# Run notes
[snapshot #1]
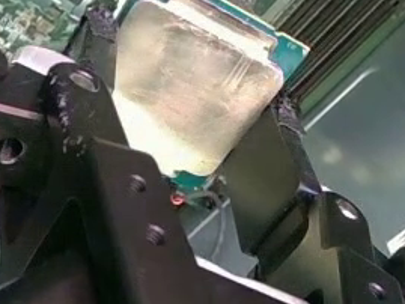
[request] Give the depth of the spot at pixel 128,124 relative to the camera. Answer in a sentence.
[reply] The distance between the lens and the spot at pixel 128,124 is 15.2 centimeters.
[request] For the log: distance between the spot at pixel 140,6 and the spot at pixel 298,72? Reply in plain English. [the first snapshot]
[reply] Straight-line distance, the spot at pixel 140,6 to the spot at pixel 298,72: 18.2 centimeters.
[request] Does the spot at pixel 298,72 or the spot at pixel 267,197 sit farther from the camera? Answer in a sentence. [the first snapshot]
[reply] Between the spot at pixel 267,197 and the spot at pixel 298,72, the one that lies farther from the camera is the spot at pixel 298,72.
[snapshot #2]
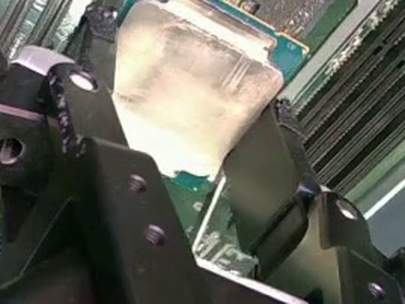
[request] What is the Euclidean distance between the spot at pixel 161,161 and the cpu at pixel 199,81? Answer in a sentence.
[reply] The 3D distance between the spot at pixel 161,161 and the cpu at pixel 199,81 comes to 2.6 centimeters.
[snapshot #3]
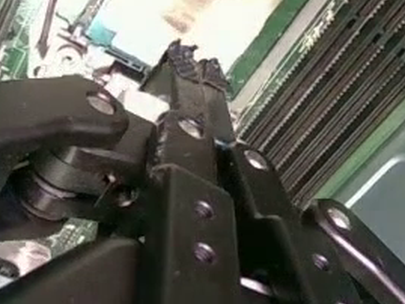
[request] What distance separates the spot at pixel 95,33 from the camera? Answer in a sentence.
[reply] By my estimate, the spot at pixel 95,33 is 17.9 centimeters from the camera.
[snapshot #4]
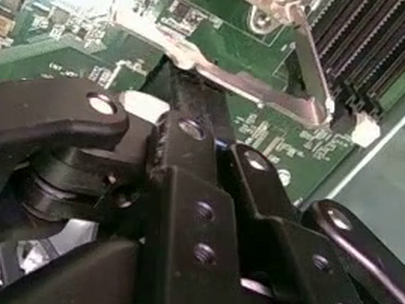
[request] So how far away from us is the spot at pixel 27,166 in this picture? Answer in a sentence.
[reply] From the viewpoint of this photo, the spot at pixel 27,166 is 10.6 centimeters away.
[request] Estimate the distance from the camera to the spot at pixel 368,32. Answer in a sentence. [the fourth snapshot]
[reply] The spot at pixel 368,32 is at a depth of 20.5 centimeters.
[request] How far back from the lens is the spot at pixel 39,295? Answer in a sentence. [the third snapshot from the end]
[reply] The camera is separated from the spot at pixel 39,295 by 6.9 centimeters.
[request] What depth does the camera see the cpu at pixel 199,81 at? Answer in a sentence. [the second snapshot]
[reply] In camera coordinates, the cpu at pixel 199,81 has a depth of 14.7 centimeters.
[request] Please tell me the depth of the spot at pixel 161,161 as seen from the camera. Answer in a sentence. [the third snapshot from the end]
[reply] From the lens, the spot at pixel 161,161 is about 16.0 centimeters away.
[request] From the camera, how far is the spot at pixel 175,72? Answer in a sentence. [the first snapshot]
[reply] The camera is separated from the spot at pixel 175,72 by 14.4 centimeters.
